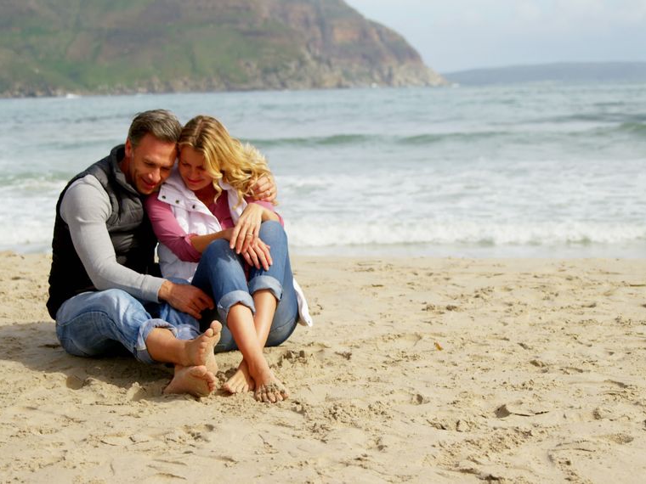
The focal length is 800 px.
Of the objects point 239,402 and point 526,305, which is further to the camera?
point 526,305

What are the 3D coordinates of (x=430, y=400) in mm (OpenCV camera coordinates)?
(493, 728, 3702)

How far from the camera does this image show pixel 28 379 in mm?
4003

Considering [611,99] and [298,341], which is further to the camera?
[611,99]

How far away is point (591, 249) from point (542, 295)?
9.13 ft

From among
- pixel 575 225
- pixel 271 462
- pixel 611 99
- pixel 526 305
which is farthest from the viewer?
pixel 611 99

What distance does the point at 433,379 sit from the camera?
4007 mm

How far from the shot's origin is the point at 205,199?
13.8 ft

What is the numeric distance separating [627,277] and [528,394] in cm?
314

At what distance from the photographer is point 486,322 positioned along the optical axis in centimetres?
519

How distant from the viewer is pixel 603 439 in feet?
10.6

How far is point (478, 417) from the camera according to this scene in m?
3.49

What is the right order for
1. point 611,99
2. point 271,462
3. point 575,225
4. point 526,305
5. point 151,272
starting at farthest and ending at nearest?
point 611,99
point 575,225
point 526,305
point 151,272
point 271,462

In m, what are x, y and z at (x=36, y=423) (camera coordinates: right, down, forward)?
(-1.24, 0.78, 3.42)

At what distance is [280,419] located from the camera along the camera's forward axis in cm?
346

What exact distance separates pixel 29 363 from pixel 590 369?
2.96 metres

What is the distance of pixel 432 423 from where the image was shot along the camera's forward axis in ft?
11.2

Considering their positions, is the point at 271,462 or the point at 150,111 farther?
the point at 150,111

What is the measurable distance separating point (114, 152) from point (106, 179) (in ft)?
0.64

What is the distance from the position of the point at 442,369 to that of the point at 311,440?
117 cm

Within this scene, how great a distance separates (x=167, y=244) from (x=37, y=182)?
33.9ft

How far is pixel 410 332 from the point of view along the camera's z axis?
194 inches

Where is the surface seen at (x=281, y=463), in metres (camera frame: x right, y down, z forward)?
(-0.16, 0.83, 3.02)
